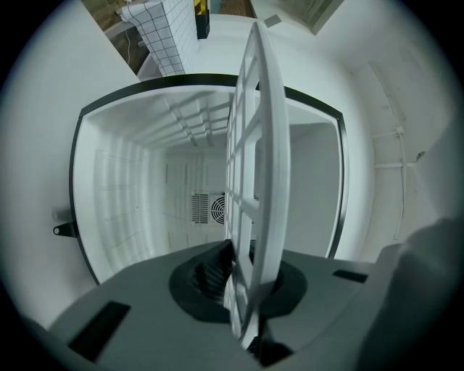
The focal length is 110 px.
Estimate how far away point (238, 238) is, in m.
0.083
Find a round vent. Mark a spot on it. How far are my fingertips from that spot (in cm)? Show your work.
Where the fingertips would meet: at (240, 236), depth ≈ 11.0 cm
Round vent: at (218, 206), depth ≈ 30.6 cm
Ahead = object depth - fingertip depth = 30.6 - 11.0 = 19.6 cm
Right of the fingertips ≈ -4.8 cm
Down from the fingertips ≈ 0.5 cm
Total distance = sqrt(ahead^2 + right^2 + down^2) = sqrt(19.6^2 + (-4.8)^2 + 0.5^2) = 20.2 cm
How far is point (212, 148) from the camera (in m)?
0.292
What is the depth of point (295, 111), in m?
0.117
